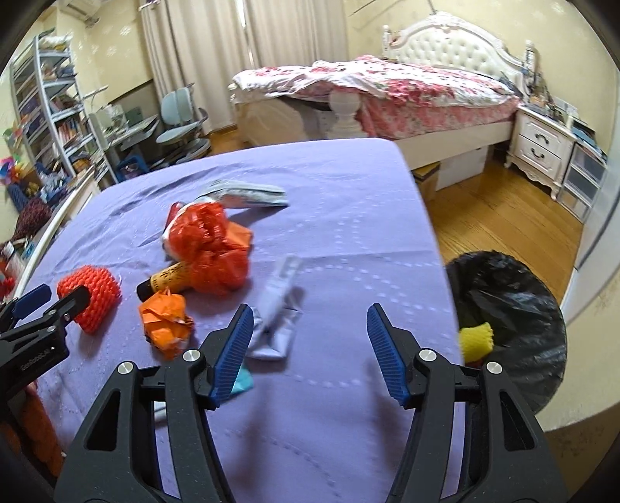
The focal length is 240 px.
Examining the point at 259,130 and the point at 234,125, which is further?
the point at 234,125

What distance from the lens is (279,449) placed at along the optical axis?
96 millimetres

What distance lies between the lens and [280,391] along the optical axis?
0.122m

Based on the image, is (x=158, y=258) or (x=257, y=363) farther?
(x=158, y=258)

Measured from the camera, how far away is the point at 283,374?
0.129 m

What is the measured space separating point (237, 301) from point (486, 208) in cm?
140.1

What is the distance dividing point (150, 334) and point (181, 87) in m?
2.896

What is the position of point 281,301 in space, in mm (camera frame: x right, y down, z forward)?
(-19, 33, 153)

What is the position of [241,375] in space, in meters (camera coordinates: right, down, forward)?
(-0.043, 0.078, 0.130)

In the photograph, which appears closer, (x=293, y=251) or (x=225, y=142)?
(x=293, y=251)

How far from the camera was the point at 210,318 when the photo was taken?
0.540 ft

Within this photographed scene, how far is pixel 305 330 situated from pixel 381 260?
0.077 metres

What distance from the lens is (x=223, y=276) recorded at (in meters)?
0.162

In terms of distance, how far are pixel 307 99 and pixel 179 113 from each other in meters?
1.959

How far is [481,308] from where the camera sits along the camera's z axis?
30.7cm

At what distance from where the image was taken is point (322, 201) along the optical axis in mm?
242

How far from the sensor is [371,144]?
32.9cm

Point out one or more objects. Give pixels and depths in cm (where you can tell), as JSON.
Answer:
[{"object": "crumpled orange paper wad", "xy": [167, 323], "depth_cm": 12.6}, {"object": "yellow-labelled bottle", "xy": [167, 280], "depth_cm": 17.2}, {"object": "bunched red plastic bag", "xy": [211, 247], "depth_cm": 16.3}, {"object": "crumpled pale wrapper", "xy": [277, 309], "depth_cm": 14.8}, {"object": "black-lined trash bin", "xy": [511, 309], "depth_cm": 27.6}, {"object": "yellow foam net", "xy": [475, 341]}]
